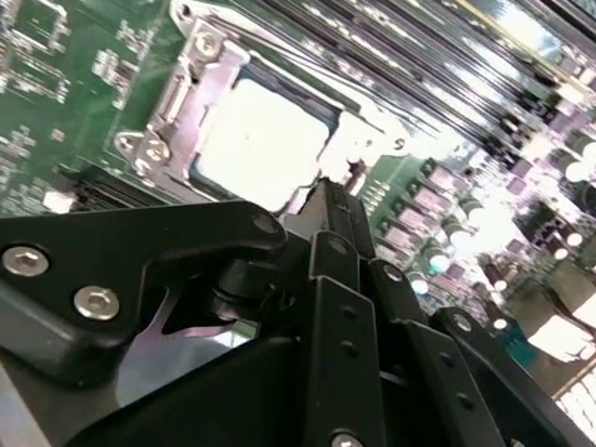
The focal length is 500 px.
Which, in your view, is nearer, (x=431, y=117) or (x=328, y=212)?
(x=328, y=212)

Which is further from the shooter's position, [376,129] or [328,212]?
[376,129]

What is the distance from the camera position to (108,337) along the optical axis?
0.227 feet

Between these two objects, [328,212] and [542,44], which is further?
[542,44]

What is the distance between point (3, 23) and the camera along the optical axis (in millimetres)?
182

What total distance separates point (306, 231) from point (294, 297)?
3.1cm

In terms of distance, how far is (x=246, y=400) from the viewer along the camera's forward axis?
74 millimetres

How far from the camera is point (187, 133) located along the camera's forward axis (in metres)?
0.193

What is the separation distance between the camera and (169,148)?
196 mm

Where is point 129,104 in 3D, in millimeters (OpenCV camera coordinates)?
(-66, -46, 195)

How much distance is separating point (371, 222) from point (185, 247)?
5.27 inches

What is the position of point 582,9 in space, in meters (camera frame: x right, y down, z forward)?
(0.099, -0.075, 0.175)

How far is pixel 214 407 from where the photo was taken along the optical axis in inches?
2.76

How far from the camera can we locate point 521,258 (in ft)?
0.738

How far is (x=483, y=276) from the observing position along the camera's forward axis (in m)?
0.229

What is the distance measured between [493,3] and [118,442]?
18.1cm

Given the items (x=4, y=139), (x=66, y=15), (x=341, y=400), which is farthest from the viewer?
(x=4, y=139)

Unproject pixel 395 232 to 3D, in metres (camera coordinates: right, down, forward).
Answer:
(0.041, 0.004, 0.211)

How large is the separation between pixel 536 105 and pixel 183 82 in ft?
0.427

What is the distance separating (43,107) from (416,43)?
0.476ft

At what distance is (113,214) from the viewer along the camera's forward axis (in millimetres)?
93

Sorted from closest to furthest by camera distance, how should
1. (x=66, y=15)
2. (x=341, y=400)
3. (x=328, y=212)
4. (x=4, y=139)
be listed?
1. (x=341, y=400)
2. (x=328, y=212)
3. (x=66, y=15)
4. (x=4, y=139)
